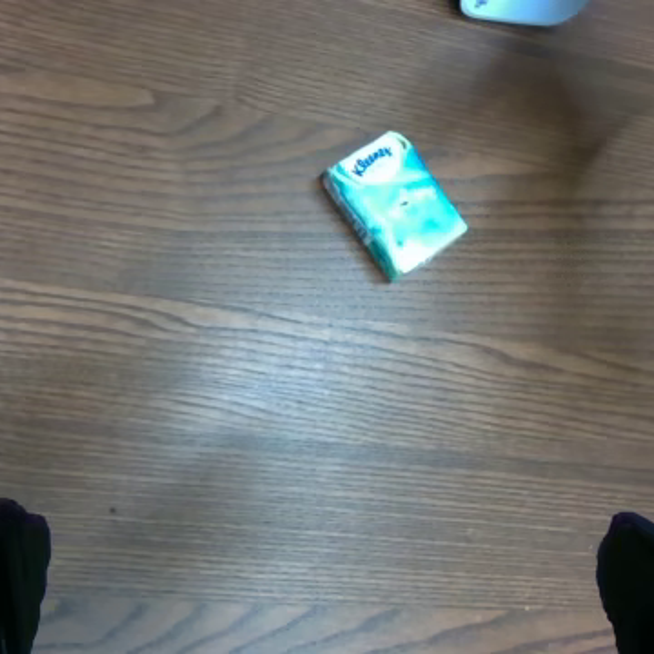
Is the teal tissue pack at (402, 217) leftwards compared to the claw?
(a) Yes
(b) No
b

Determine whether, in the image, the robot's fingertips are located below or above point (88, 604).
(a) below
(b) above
b

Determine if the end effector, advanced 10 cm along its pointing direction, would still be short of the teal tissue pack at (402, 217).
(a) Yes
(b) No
a

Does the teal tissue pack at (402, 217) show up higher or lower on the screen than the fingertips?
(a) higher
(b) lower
a

